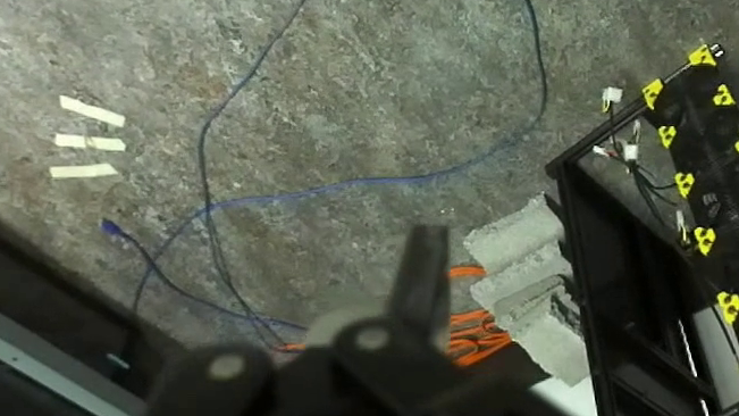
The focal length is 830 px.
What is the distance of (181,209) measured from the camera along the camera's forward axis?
1.719 m

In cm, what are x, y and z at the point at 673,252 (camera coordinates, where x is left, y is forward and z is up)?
(-58.4, 154.6, -8.9)

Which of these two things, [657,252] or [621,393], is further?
[657,252]

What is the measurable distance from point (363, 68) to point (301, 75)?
0.110 meters

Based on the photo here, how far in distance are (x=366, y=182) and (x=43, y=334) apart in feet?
2.350

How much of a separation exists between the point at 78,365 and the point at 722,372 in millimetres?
1237

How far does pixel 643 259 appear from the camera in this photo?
4.732 feet

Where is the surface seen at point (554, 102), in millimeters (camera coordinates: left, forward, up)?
(-330, 1451, 187)

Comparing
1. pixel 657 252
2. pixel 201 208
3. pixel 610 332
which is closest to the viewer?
pixel 610 332

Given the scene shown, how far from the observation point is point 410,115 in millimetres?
1506

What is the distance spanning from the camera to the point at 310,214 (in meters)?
1.694

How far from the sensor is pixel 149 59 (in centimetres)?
148.5

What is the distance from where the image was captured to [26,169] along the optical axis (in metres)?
1.687

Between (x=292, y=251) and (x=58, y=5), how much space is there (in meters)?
0.638

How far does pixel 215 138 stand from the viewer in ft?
5.203

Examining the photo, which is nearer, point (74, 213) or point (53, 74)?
point (53, 74)

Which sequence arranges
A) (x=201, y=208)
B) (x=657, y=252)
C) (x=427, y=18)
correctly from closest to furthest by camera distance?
1. (x=427, y=18)
2. (x=657, y=252)
3. (x=201, y=208)

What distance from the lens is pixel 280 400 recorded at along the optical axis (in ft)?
0.381

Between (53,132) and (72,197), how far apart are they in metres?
0.157

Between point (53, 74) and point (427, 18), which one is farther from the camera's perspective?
point (53, 74)

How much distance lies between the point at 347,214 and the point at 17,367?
2.208 feet

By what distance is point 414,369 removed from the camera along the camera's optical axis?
11.0cm

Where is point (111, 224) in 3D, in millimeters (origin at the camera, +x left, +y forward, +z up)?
(497, 1758, -28)
